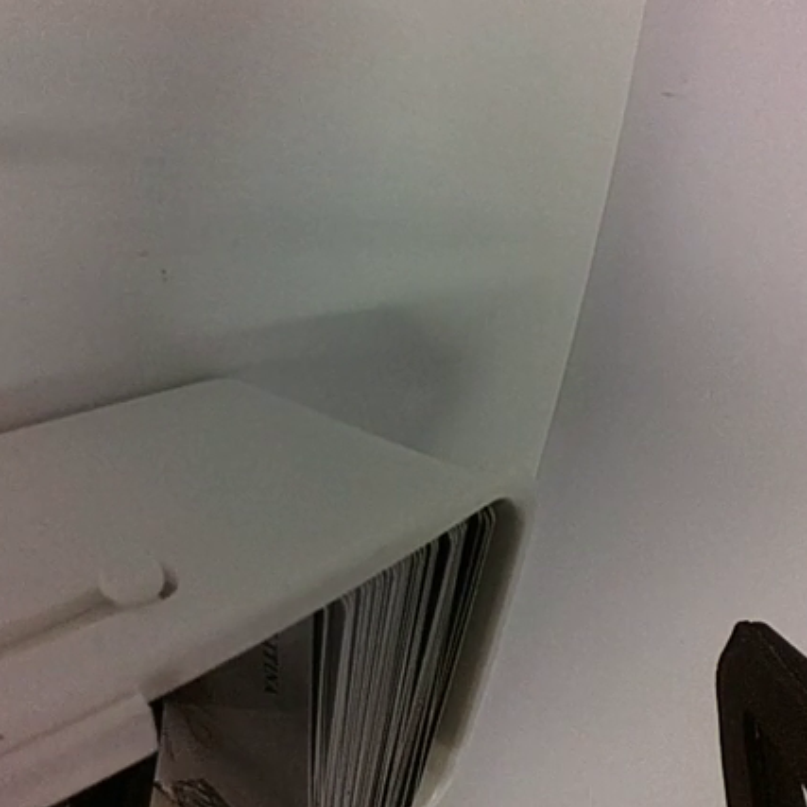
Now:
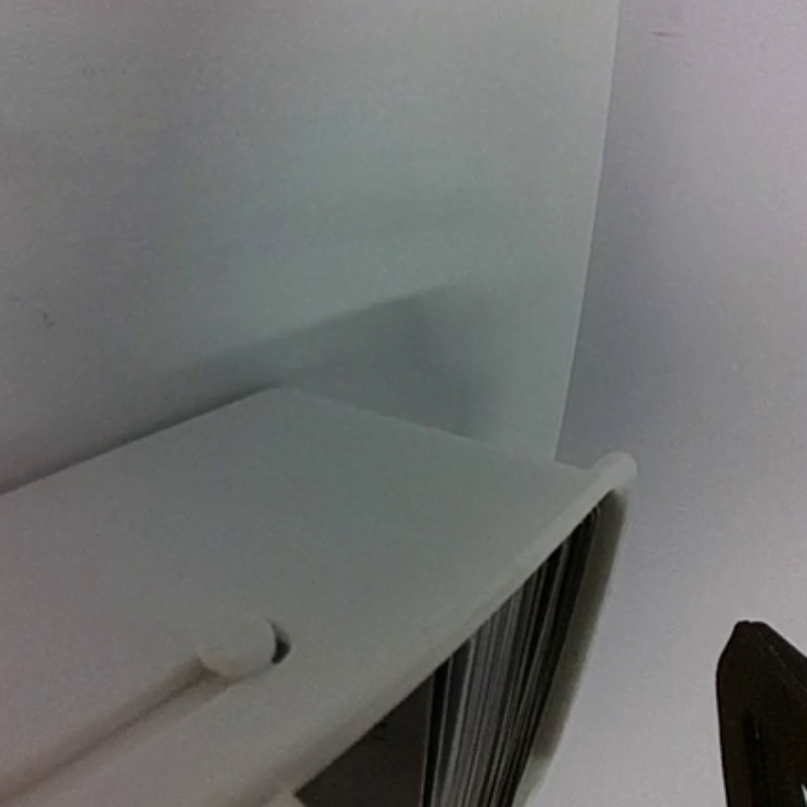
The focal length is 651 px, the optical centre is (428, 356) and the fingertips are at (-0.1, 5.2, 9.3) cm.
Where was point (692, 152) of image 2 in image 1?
[693, 195]
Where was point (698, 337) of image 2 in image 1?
[688, 362]
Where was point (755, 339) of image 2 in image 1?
[743, 366]
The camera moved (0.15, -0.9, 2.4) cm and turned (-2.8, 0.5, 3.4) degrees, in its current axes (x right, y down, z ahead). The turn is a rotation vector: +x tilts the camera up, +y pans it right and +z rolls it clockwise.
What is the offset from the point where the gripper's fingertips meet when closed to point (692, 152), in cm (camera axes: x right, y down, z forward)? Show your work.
Match in image 1: (693, 195)
Lens distortion: too large to triangulate
Depth by eye: about 20.3 cm
Right of the camera: about 9.0 cm
Down from the camera: about -7.0 cm
From the fingertips = (right, down, depth) - fingertips = (9.0, -7.0, 20.3) - (-0.1, 5.2, 9.3) = (9.1, -12.2, 11.0) cm
Between the fingers? no
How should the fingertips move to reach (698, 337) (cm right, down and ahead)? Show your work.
Match in image 1: (688, 362)
Lens distortion: significant, but it mostly cancels in the depth
Corrected for the turn = (688, 362) rotated by (2.8, -0.5, -3.4) degrees = (681, 315)
Disparity in y = 315 - 337 = -22 px
Pixels from centre = 315 - 356 = -41 px
Depth = (focal length * move down - pixels from centre * move ahead) / disparity = (651 * (-0.9) - (-41) * 2.4) / (-22) = (-585.9 - (-98.4)) / (-22) = -487.5 / (-22) = 22.2 cm
Right of the camera: about 9.8 cm
Down from the camera: about -0.7 cm
From the fingertips = (right, down, depth) - fingertips = (9.8, -0.7, 22.2) - (-0.1, 5.2, 9.3) = (9.9, -5.9, 12.9) cm
Between the fingers? no
